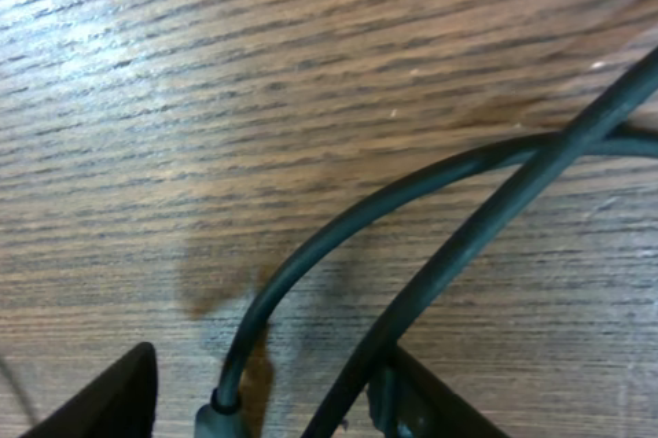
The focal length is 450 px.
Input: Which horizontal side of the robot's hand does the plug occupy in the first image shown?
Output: Left.
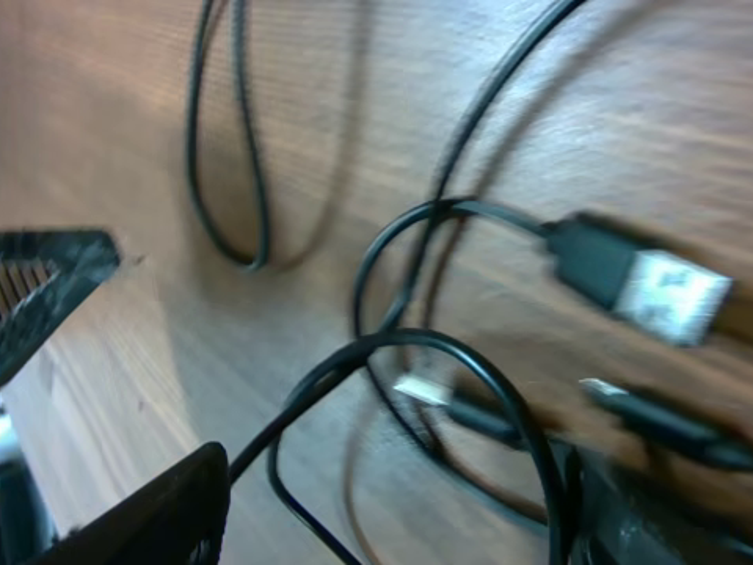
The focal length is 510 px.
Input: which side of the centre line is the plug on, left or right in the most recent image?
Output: Right.
